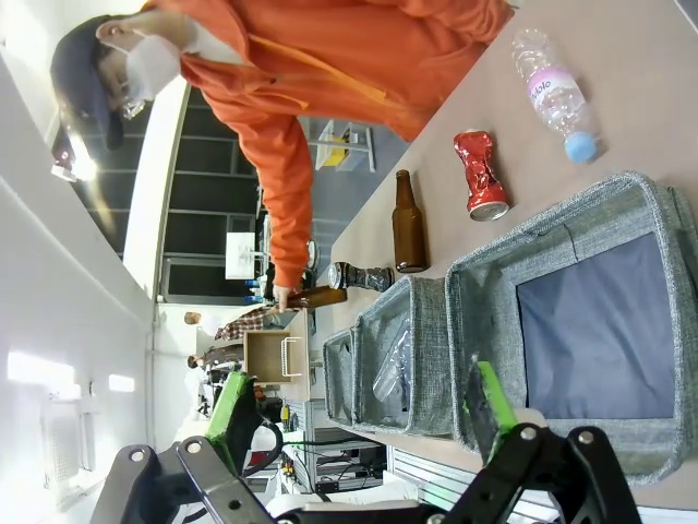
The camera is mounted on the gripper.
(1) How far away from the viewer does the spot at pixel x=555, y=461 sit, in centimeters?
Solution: 8.8 centimeters
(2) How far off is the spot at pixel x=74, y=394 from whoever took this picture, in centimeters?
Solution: 251.1 centimeters
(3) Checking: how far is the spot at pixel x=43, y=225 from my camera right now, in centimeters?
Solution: 211.7 centimeters
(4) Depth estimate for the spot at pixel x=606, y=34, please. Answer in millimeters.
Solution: 295 millimeters
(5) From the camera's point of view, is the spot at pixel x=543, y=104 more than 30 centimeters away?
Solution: yes
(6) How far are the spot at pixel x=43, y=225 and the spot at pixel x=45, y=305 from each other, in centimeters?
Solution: 55.1 centimeters
